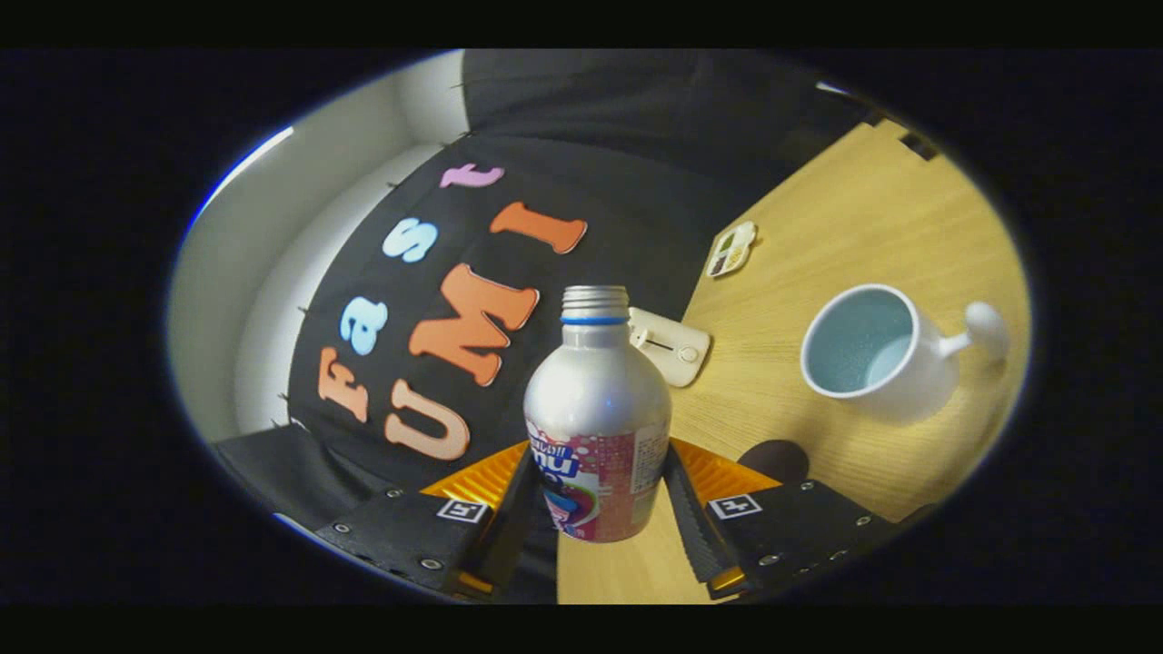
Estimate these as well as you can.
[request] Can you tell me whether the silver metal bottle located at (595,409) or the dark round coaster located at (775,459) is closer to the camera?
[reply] the silver metal bottle
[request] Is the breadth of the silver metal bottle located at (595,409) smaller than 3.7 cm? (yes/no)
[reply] no
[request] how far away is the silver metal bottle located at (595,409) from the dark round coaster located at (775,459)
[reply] 22.1 cm
